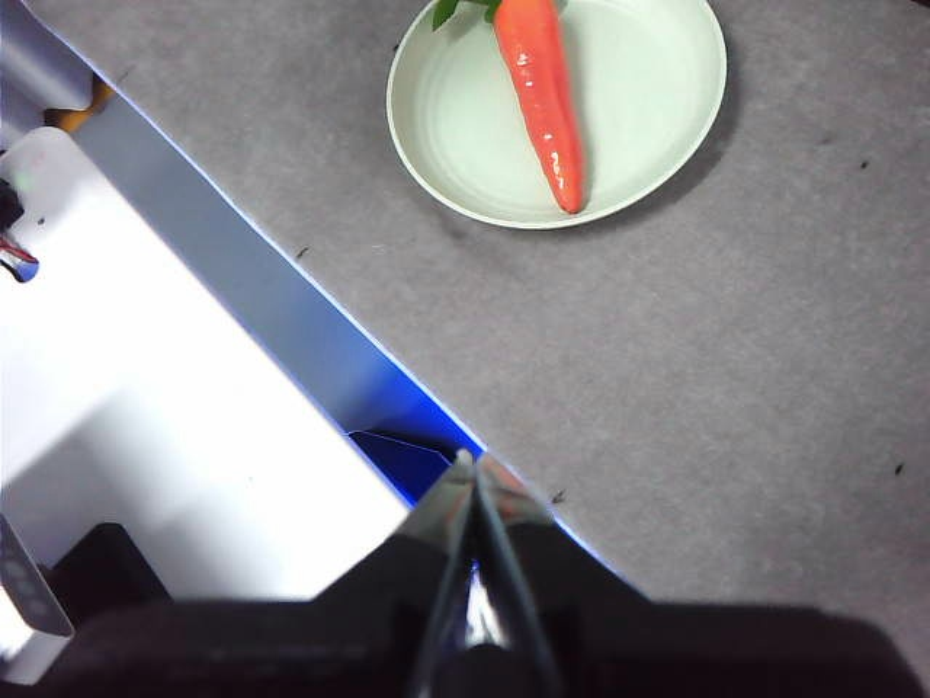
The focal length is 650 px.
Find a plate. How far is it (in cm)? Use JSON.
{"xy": [647, 58], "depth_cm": 39.8}
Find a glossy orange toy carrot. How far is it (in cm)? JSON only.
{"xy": [528, 29], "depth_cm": 37.9}
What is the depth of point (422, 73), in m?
0.430
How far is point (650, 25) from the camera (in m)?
0.401
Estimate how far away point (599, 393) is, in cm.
35.0
